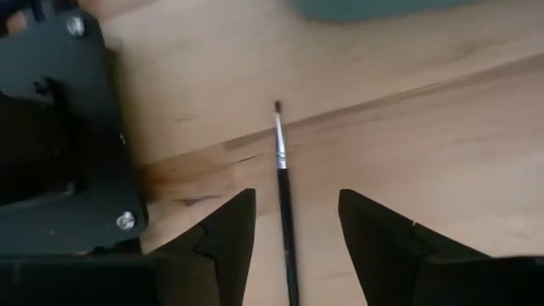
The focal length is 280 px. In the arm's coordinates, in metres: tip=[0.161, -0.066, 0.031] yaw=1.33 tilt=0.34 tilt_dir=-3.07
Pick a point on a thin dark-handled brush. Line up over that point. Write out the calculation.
Thin dark-handled brush: at (282, 182)
Spot straight below the gripper: (301, 187)
Offset right in the image ≈ -0.010 m
Offset up in the image ≈ 0.003 m
Image right, in the arm's axes = (cos(yaw), sin(yaw)) = (cos(1.33), sin(1.33)) = (0.238, 0.971)
Image up, in the arm's axes = (-sin(yaw), cos(yaw)) = (-0.971, 0.238)
Move = offset right · image right + offset up · image up = -0.010 · (0.238, 0.971) + 0.003 · (-0.971, 0.238) = (-0.005, -0.009) m
Goal = tip + move = (0.161, -0.066) + (-0.005, -0.009) = (0.156, -0.075) m
Length of the move = √((-0.005)² + (-0.009)²) = 0.010 m
Already lined up (within 0.02 m)? 0.010 < 0.02, so yes
